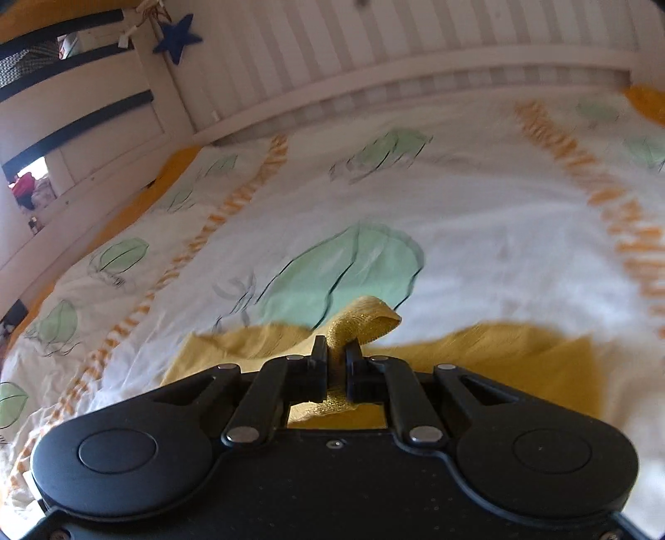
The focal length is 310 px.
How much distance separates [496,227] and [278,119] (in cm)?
93.9

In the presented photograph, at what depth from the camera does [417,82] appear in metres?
0.82

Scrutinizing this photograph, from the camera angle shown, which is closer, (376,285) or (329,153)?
(376,285)

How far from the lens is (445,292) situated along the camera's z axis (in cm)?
30.5

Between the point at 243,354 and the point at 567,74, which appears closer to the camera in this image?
the point at 243,354

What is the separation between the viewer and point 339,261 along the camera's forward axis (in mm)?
428

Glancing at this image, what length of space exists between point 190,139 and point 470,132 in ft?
3.56

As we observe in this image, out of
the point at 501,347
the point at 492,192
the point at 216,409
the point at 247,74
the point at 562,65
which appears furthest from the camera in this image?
the point at 247,74

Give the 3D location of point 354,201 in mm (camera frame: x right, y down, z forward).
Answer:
(31, -133, 561)

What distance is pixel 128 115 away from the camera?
865mm

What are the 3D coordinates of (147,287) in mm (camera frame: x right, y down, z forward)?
(-418, 31, 588)

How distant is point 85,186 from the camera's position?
74.7 centimetres

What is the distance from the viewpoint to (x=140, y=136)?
93.1 cm

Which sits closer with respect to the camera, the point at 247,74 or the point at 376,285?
the point at 376,285

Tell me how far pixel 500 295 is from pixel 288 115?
1.00m

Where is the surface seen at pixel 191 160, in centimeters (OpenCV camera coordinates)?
(-54.9, -42.3, 101.9)

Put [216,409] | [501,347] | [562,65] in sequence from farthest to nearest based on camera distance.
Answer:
[562,65], [501,347], [216,409]

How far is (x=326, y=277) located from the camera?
1.327 ft

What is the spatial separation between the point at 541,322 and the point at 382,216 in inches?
11.89

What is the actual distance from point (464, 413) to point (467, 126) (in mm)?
797

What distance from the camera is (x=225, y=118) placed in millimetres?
1066

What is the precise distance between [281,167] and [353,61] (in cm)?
42.9

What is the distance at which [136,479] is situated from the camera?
0.04 m
